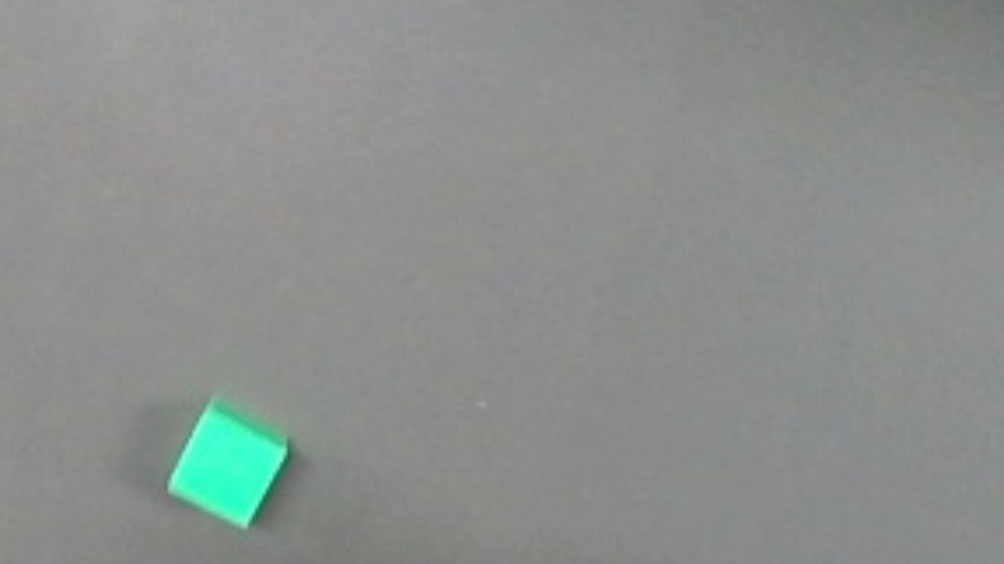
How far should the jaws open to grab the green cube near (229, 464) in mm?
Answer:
~39 mm
